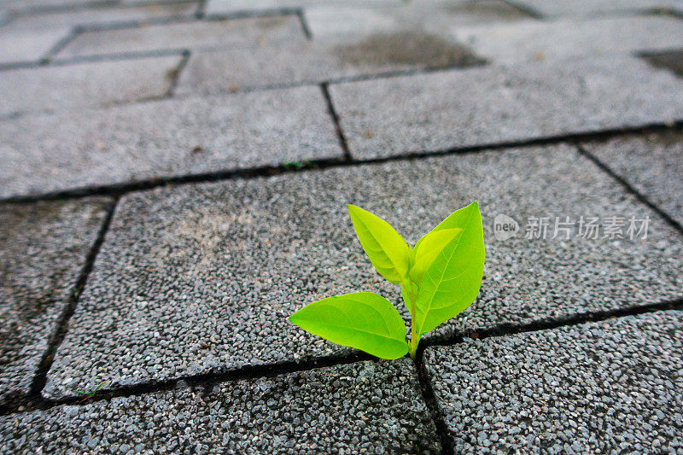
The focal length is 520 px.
The span of the green leaf at (452, 271) from edge to edge is 20 mm.
Taking the green leaf at (452, 271) and the rectangular paver block at (319, 62) at their real sizes, the bigger is the rectangular paver block.
The distance separating the green leaf at (452, 271) and the rectangular paver block at (319, 62) is roughly 269 mm.
Of the two, the rectangular paver block at (319, 62) and the green leaf at (452, 271), the one nearest the camera is the green leaf.
